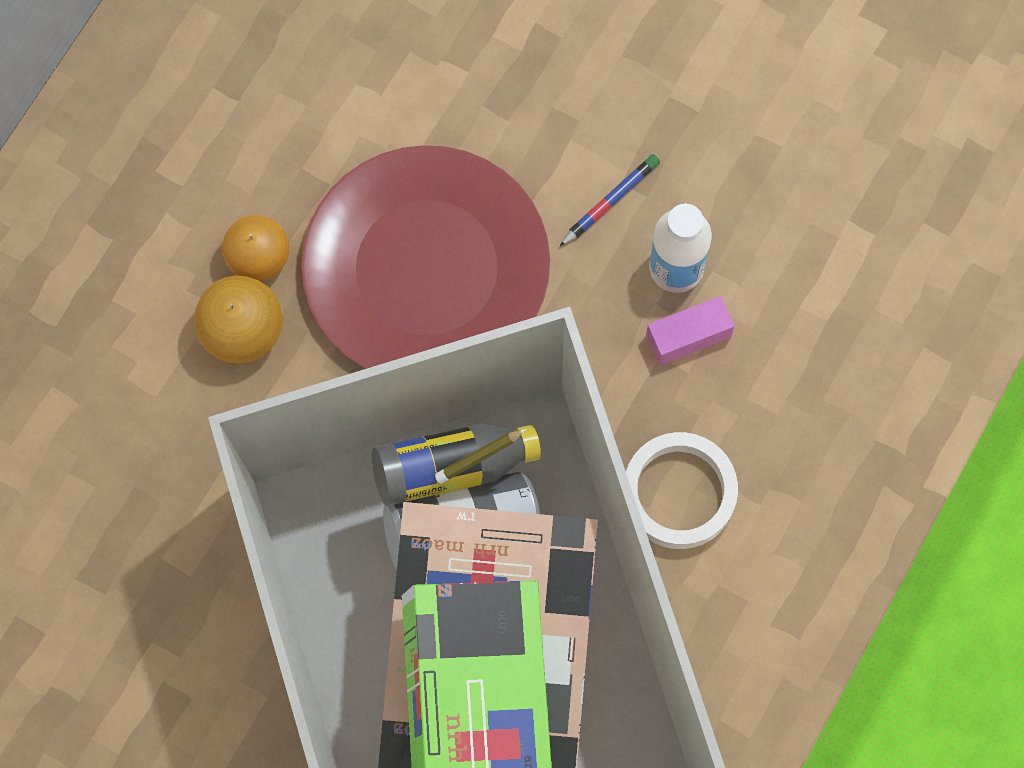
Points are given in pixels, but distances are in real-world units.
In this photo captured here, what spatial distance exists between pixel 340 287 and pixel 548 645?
41.1 centimetres

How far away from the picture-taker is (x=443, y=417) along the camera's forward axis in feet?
6.321

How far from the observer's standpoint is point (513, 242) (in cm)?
198.2

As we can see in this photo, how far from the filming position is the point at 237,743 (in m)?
1.880

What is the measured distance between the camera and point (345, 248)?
1.985 m

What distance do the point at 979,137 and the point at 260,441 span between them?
0.723m

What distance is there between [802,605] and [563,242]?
0.390m

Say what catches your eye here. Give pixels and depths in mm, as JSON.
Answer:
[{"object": "plate", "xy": [422, 254], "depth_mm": 1987}]

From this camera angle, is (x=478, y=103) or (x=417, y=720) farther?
(x=478, y=103)

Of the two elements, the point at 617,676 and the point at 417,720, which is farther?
the point at 617,676

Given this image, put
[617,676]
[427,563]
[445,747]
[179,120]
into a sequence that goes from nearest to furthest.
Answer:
1. [445,747]
2. [427,563]
3. [617,676]
4. [179,120]

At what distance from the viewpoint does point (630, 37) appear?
2043 mm

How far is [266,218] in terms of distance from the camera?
1.956 m

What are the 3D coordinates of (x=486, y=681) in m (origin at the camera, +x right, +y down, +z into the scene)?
(-0.019, 0.227, 1.671)

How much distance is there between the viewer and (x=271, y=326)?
1919 millimetres

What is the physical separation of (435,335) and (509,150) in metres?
0.190

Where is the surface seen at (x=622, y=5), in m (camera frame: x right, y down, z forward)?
(0.104, -0.355, 2.052)

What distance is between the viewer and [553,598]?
69.36 inches
